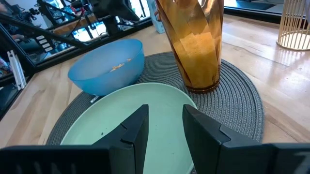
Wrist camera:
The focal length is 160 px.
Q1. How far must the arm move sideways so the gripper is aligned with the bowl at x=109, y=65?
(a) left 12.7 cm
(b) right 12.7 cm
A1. a

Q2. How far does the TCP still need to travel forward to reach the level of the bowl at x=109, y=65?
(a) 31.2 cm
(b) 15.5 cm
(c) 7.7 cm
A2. a

